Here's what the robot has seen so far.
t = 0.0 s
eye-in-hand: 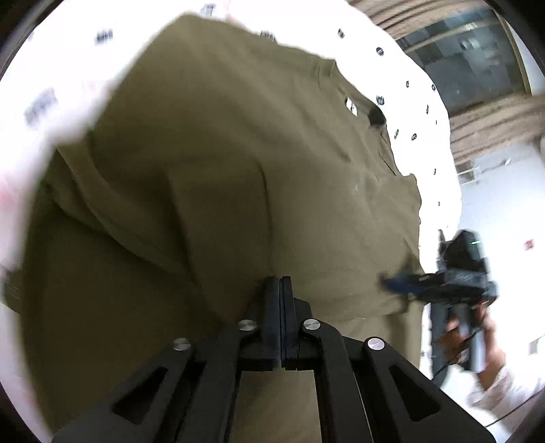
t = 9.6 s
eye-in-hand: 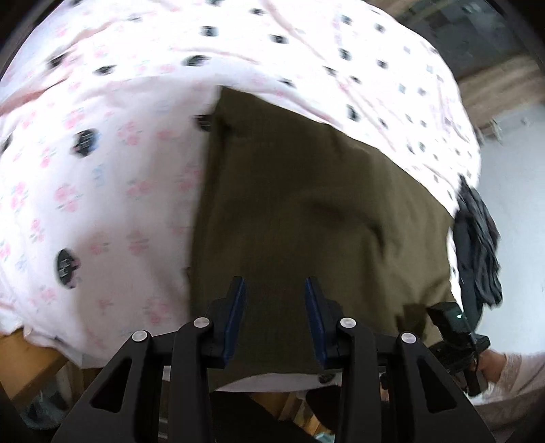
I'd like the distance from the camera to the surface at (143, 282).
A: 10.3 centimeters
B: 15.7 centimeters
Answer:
B
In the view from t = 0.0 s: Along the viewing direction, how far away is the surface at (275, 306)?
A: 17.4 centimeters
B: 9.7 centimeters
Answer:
B
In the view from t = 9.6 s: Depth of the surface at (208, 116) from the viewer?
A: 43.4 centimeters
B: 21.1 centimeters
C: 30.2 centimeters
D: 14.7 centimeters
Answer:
B
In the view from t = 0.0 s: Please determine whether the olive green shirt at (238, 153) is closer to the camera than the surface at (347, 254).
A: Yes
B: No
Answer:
A
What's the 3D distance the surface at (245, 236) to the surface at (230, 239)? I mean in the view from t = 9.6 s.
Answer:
1.3 centimeters
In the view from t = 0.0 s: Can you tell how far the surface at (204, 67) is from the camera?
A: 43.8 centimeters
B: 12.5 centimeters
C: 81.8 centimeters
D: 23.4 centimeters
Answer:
B
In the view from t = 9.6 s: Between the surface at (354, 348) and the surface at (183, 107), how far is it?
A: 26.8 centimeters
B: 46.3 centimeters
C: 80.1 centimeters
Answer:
A
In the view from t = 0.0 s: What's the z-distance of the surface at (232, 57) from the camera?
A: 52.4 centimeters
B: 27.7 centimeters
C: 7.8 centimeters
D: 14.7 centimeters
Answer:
D
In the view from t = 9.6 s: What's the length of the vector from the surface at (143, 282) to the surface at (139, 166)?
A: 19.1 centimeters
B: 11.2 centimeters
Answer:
B
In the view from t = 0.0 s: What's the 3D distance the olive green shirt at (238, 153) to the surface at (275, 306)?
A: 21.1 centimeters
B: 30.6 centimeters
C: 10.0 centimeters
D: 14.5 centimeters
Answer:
C
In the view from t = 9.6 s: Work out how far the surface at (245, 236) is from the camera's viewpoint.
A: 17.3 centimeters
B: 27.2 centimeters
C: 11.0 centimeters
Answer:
A
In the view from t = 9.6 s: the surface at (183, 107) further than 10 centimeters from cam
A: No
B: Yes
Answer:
B
